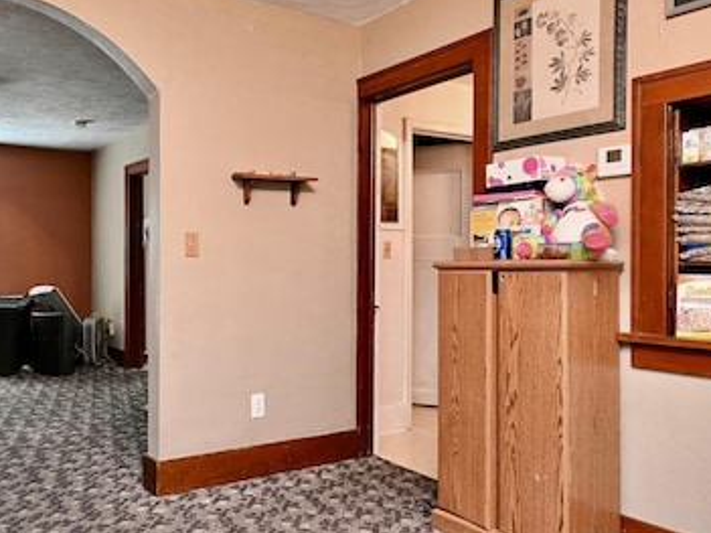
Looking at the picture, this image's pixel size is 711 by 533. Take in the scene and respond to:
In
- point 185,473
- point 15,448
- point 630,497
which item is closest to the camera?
point 630,497

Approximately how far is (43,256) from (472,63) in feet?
19.3

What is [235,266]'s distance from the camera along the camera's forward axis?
3305 millimetres

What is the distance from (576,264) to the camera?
93.9 inches

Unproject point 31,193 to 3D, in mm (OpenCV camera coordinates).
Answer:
(-3781, -858, 7131)

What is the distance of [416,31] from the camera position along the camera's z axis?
3.47 metres

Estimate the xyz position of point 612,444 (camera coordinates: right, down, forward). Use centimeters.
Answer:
(92, 66, 256)

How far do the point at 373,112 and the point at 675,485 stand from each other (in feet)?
7.79

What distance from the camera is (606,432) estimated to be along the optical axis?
99.7 inches

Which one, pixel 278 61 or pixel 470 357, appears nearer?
pixel 470 357

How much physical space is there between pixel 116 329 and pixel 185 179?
14.5ft

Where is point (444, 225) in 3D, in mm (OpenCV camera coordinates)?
(672, -316, 5349)

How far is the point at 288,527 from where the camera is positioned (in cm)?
268

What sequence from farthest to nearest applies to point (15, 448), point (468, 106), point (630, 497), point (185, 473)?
point (468, 106) > point (15, 448) > point (185, 473) > point (630, 497)

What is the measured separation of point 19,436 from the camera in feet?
12.7

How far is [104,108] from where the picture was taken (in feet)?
18.1

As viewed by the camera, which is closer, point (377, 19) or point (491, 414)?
point (491, 414)

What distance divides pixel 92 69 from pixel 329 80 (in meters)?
1.94

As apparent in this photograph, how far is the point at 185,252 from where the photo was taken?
3124 mm

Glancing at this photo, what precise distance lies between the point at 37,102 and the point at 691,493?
17.2ft

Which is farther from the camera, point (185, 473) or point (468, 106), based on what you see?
point (468, 106)

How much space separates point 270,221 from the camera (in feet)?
11.3

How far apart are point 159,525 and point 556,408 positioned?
5.37 ft
